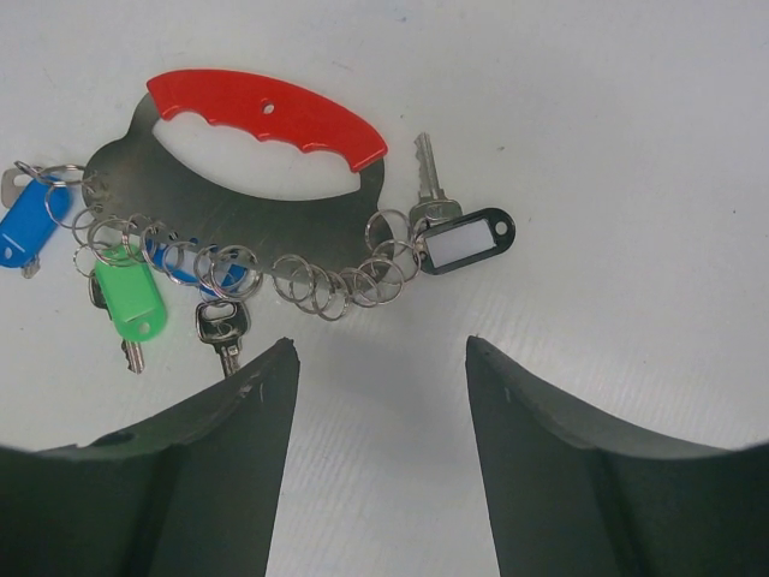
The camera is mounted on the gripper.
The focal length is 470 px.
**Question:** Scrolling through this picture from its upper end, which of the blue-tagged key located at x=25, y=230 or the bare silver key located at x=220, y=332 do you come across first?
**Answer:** The blue-tagged key

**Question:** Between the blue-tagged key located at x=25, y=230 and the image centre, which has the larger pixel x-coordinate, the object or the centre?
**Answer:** The centre

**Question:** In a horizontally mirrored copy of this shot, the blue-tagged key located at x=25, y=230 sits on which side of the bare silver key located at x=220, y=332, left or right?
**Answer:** Right

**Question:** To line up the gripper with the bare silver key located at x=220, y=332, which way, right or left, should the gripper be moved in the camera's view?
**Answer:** Left

